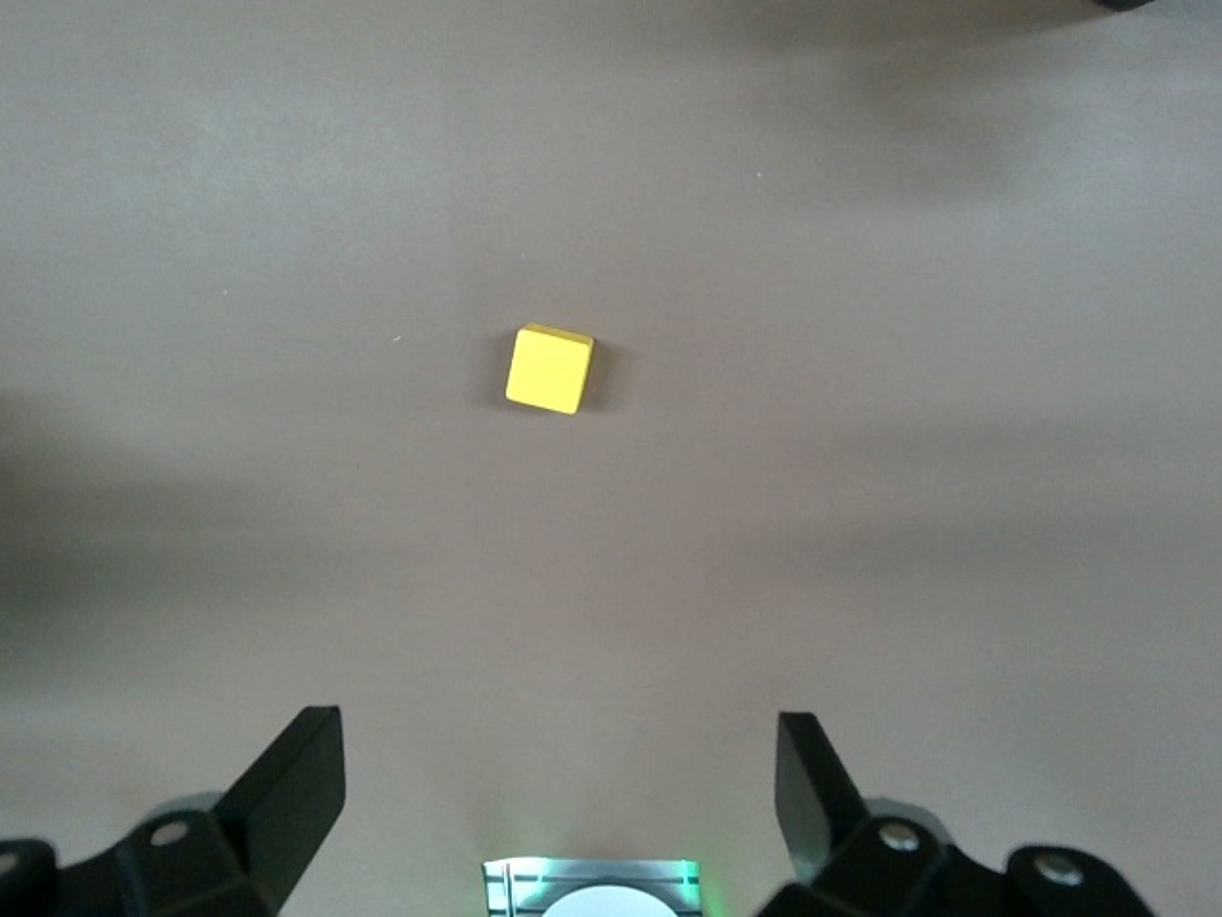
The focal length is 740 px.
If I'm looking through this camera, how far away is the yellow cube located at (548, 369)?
20.0 inches
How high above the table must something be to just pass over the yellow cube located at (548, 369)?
1.8 inches
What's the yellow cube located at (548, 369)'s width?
2.0 inches
